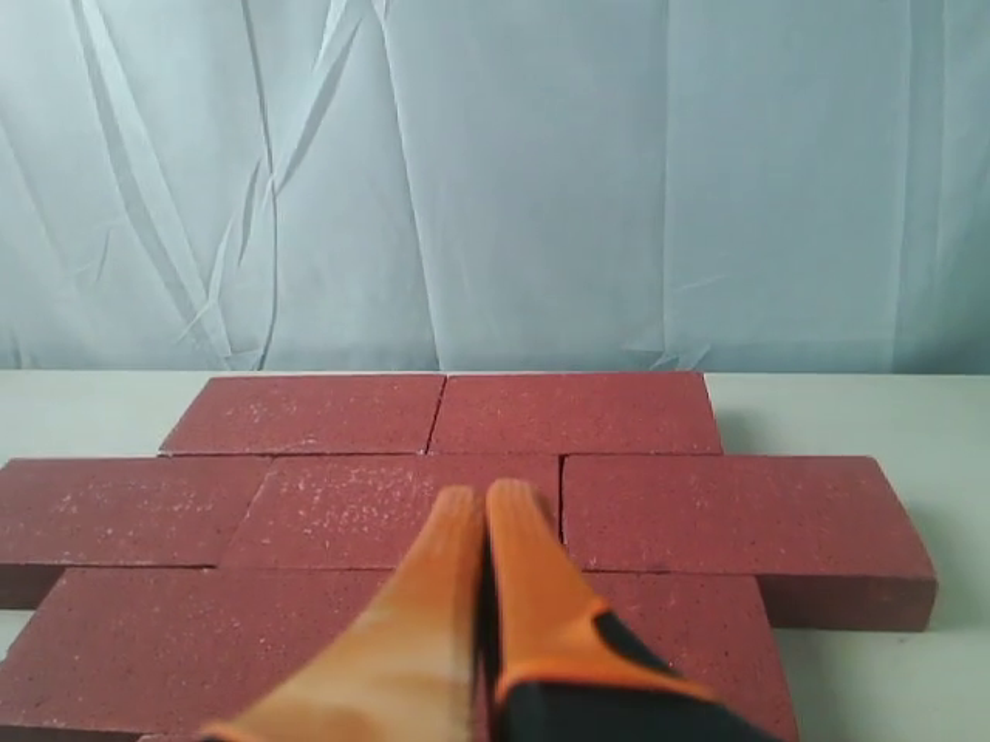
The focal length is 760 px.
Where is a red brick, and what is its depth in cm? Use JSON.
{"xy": [531, 413], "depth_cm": 66.3}
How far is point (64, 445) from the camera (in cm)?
76.7
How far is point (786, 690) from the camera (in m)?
0.42
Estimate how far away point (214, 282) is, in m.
0.83
